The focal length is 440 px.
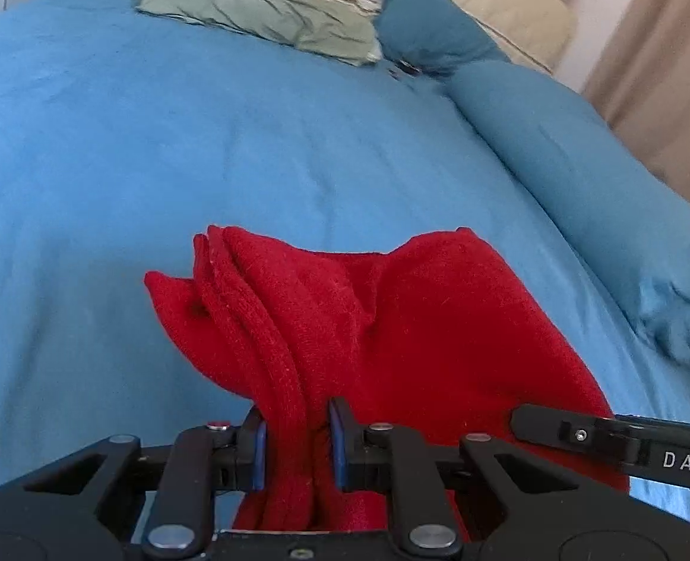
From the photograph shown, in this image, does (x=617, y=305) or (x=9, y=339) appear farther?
(x=617, y=305)

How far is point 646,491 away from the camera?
38.7cm

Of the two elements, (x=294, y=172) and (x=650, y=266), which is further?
(x=650, y=266)

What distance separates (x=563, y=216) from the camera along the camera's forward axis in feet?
2.500

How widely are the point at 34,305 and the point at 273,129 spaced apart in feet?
1.419

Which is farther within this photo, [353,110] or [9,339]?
[353,110]

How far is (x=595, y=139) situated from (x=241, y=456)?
989 mm

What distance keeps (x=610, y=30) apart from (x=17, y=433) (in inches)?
79.97

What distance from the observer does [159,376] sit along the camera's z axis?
0.849 feet

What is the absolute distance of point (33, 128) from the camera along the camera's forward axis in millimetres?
379

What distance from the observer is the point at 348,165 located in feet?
1.983

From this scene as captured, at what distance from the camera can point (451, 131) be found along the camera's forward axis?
3.128 feet

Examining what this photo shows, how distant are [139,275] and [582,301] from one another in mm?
608

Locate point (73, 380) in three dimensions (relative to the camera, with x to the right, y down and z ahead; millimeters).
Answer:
(-165, 60, 229)

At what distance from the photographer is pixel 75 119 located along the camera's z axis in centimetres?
42.2

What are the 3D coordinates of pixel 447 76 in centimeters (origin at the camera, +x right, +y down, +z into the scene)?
(35.2, -68.2, 134.6)

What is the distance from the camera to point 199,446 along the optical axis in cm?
9.0

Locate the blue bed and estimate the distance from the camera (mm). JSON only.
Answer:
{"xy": [40, 182], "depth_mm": 330}
